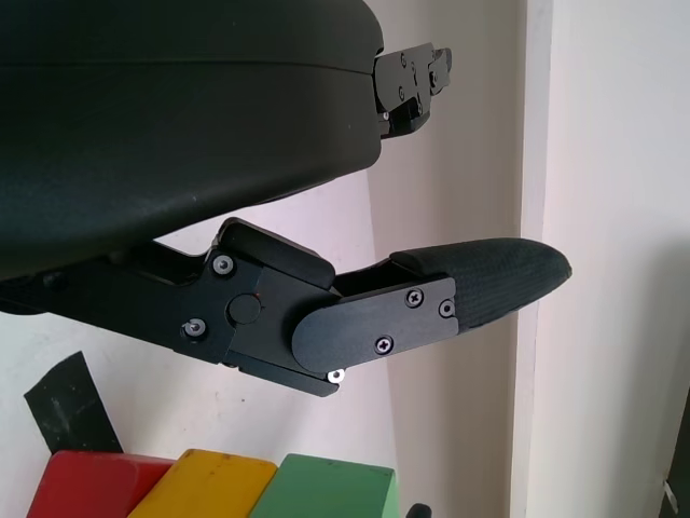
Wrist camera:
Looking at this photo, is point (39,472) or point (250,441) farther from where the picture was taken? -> point (250,441)
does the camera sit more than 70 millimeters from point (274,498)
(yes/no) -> yes
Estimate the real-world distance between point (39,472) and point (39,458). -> approximately 6 millimeters
